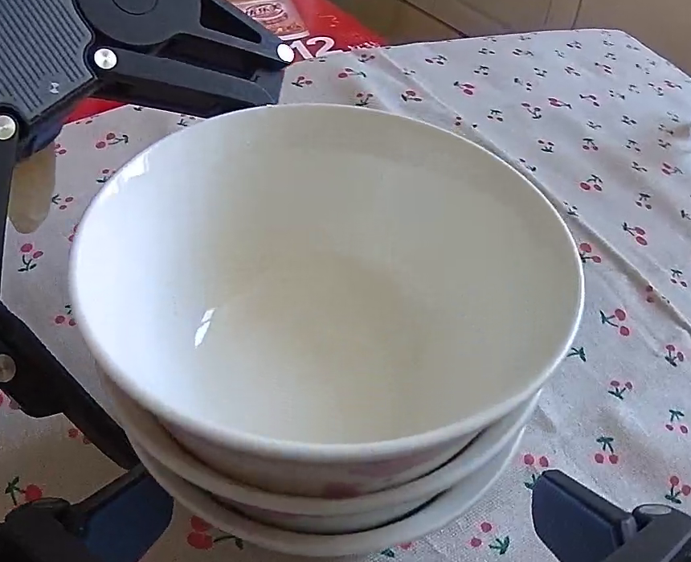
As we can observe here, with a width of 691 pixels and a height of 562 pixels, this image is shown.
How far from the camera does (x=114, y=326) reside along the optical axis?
0.368ft

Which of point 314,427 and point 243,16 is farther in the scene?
point 243,16

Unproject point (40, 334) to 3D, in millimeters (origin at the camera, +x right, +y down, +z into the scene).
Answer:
(-119, 19, 212)

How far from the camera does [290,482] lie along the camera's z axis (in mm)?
100

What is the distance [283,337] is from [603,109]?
0.334m

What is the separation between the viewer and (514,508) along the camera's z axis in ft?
0.599

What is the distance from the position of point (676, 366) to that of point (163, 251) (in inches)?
8.44

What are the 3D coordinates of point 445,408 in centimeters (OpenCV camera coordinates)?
(2.4, 3.0, 13.8)

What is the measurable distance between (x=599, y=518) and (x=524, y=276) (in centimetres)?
5.9

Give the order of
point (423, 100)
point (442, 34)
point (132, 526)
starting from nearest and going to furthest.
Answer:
1. point (132, 526)
2. point (423, 100)
3. point (442, 34)

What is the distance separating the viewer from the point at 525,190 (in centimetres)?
14.1

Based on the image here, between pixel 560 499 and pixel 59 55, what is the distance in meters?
0.173

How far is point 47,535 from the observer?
3.06 inches

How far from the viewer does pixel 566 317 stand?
0.117 meters

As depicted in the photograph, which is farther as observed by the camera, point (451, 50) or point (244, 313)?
point (451, 50)

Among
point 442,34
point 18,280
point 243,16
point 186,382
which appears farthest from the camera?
point 442,34

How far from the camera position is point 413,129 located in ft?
0.512

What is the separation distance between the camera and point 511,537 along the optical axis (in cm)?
17.5

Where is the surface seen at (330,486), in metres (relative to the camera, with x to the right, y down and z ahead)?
(-0.003, 0.035, 0.100)

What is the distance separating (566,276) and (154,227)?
0.094 m

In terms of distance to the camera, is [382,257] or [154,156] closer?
[154,156]

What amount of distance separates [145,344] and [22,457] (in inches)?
3.78

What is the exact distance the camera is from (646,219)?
0.303 metres
